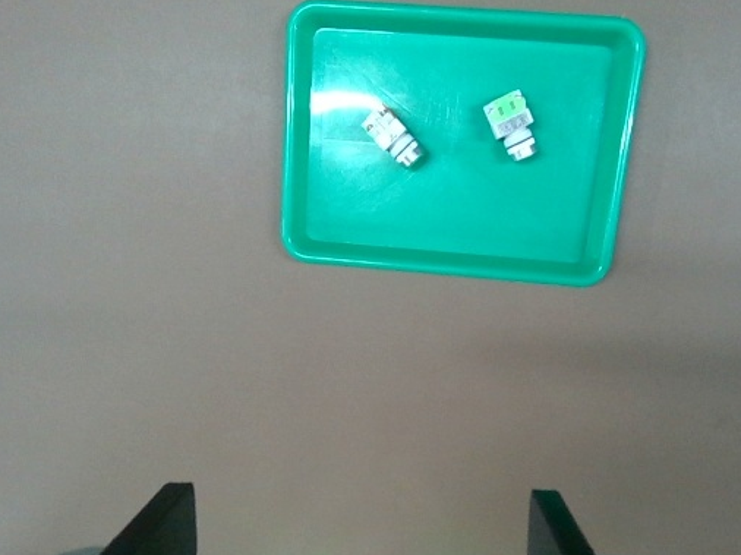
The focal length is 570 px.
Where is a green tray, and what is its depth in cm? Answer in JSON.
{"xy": [476, 213], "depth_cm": 59.1}
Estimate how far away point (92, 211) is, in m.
0.622
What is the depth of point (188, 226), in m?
0.618
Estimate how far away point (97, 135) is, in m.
0.601
